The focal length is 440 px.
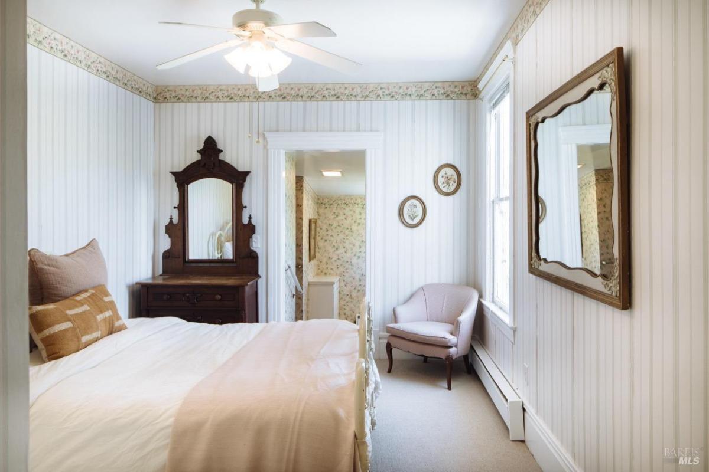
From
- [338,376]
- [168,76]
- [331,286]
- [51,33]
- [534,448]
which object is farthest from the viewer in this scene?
[331,286]

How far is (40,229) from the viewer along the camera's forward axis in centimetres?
287

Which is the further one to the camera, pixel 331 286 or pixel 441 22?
pixel 331 286

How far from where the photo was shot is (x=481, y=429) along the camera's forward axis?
2.86 m

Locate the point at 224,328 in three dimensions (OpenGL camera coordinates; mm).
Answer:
(-864, -617, -2922)

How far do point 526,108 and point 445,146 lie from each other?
1561mm

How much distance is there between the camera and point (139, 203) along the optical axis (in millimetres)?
4082

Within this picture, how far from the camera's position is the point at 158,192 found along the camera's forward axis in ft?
14.1

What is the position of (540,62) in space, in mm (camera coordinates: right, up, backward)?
(1033, 964, -2451)

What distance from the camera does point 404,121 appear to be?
423cm

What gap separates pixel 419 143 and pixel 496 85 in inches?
38.0

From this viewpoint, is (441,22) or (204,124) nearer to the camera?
(441,22)

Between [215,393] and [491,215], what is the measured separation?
9.05ft

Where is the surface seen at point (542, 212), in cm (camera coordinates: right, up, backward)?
(99, 13, -233)

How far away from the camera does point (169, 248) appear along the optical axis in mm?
4270

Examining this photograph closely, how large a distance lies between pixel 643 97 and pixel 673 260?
56cm

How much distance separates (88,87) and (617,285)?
3.73 meters

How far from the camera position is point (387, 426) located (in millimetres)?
2891

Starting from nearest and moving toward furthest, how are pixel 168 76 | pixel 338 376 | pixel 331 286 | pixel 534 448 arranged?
pixel 338 376, pixel 534 448, pixel 168 76, pixel 331 286

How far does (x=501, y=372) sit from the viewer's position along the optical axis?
10.8 ft

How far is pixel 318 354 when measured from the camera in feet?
7.73

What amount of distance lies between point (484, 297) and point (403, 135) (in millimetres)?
1690

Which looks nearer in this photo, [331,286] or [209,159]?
[209,159]
